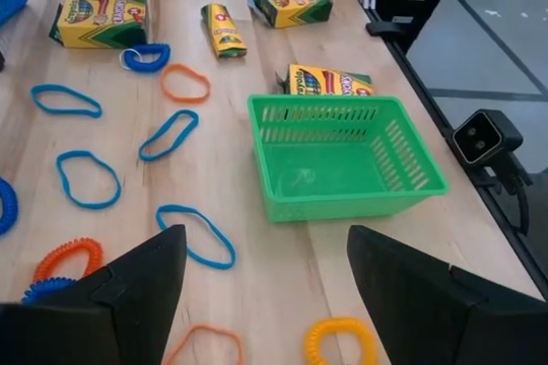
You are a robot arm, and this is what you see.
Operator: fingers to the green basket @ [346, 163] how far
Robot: 25.2 cm.
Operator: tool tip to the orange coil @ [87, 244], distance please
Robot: 19.5 cm.
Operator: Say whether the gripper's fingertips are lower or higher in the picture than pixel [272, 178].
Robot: Lower.
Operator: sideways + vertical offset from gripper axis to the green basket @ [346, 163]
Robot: Right: 9.8 cm, down: 3.9 cm.
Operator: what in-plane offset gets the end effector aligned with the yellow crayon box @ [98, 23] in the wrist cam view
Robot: Left: 17.6 cm, up: 10.3 cm.
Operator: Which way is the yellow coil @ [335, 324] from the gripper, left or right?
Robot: Right.
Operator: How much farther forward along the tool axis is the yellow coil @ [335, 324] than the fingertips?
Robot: 9.7 cm.
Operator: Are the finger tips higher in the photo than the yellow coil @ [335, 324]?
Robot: Yes.
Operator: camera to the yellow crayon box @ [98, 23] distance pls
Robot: 38.1 cm.
